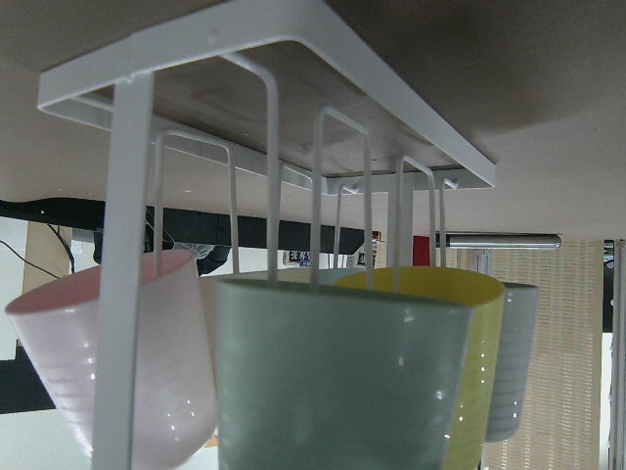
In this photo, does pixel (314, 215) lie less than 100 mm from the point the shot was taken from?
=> Nope.
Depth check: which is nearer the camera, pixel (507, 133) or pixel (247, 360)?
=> Pixel (247, 360).
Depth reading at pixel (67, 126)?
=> 261 mm.
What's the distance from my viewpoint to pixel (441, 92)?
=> 181 mm.
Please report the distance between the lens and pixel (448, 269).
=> 226 mm.
